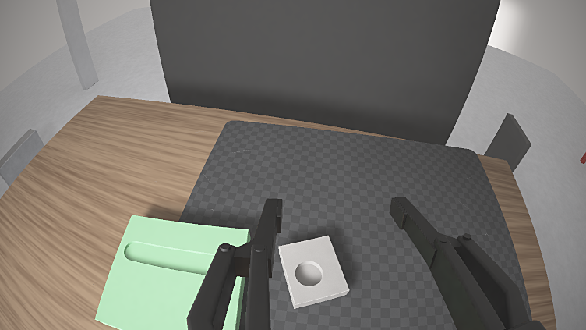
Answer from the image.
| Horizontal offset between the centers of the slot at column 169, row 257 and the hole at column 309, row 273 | 0.136m |
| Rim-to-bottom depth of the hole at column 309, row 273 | 0.008m |
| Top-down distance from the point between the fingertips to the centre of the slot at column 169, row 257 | 0.145m |
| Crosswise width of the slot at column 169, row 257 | 0.023m |
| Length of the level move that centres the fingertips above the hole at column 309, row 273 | 0.011m |
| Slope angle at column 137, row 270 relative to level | 0 deg |
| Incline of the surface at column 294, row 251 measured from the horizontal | 0 deg |
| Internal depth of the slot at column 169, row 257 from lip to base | 0.004m |
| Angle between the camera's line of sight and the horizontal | 46 deg |
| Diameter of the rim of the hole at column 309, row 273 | 0.026m |
